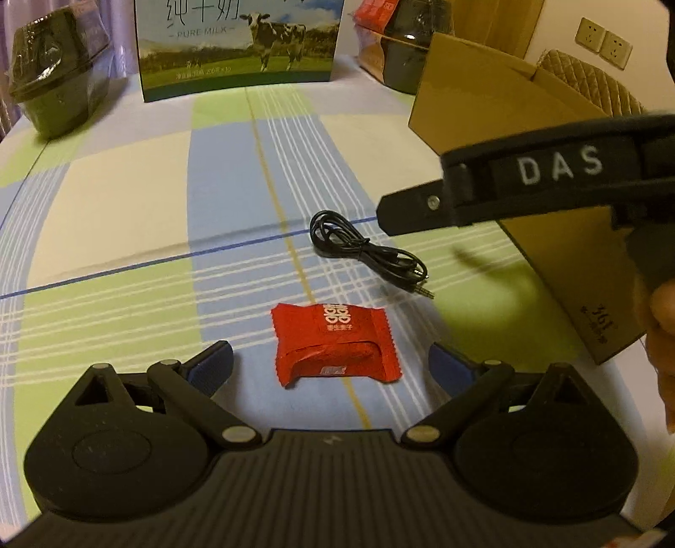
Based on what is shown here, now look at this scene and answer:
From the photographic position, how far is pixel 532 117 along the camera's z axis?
0.195 metres

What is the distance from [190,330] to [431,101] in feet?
1.064

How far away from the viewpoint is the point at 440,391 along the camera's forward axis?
0.545ft

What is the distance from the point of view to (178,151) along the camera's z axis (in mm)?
269

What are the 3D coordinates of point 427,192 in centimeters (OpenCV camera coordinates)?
(3.3, -2.7, 10.5)

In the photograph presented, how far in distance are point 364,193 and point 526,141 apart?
20.7cm

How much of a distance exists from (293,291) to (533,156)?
0.159 m

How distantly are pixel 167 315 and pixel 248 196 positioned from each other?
116 millimetres

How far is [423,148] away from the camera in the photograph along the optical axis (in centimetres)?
33.3

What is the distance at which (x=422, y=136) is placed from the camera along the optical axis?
1.117 ft

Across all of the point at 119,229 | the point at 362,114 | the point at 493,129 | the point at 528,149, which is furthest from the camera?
the point at 362,114

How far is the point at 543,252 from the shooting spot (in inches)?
8.89

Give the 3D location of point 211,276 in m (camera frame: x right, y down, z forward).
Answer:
(-0.078, 0.005, 0.194)

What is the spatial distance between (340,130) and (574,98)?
0.338 metres

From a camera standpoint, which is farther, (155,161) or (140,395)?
(155,161)

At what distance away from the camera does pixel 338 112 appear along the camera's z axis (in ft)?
1.163

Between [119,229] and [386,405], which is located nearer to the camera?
[386,405]

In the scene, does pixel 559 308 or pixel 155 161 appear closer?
pixel 559 308

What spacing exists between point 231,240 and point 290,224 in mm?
45

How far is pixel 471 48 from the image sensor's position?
0.733 feet

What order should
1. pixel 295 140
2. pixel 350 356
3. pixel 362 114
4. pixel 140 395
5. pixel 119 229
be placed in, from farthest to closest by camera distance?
pixel 362 114, pixel 295 140, pixel 119 229, pixel 350 356, pixel 140 395

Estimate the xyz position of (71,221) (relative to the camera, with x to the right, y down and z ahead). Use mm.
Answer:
(-224, -40, 200)

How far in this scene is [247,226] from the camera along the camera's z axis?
223 mm
